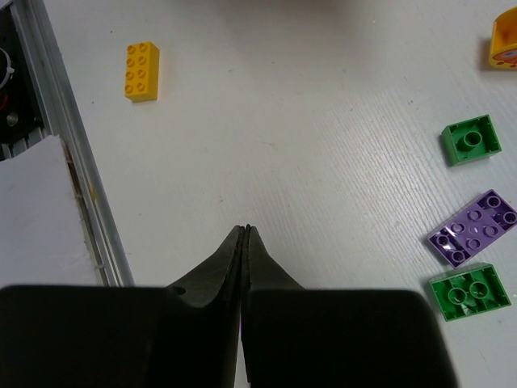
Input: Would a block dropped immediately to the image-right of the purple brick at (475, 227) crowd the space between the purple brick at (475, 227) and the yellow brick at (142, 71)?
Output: no
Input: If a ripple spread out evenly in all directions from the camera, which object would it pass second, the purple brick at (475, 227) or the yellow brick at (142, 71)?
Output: the yellow brick
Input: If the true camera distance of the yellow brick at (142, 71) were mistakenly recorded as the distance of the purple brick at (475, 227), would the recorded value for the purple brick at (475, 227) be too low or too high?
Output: too high
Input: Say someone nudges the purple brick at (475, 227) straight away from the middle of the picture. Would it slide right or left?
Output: right
